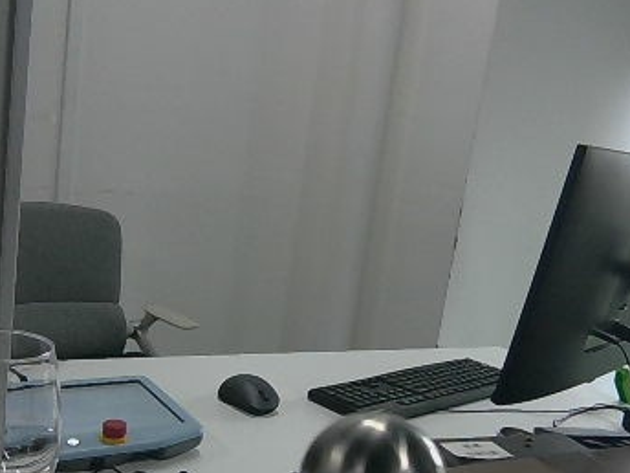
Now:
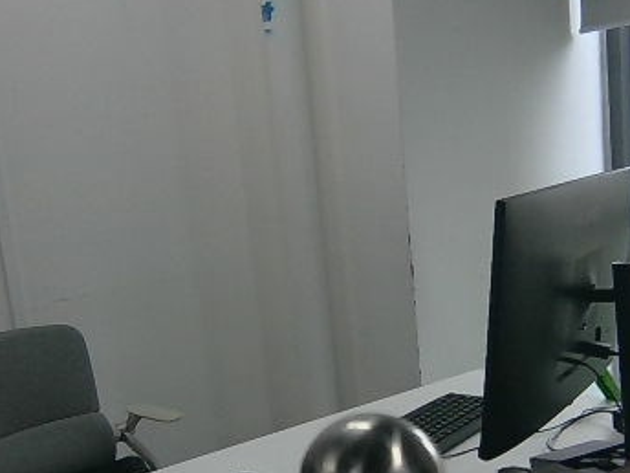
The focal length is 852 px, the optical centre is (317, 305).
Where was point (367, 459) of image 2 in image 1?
on the gripper
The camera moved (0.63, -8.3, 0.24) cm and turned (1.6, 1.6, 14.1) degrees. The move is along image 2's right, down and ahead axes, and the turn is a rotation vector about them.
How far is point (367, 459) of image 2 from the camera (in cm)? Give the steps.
Match in image 1: it moves with the camera, so can't triangulate
Depth ≈ 11.3 cm
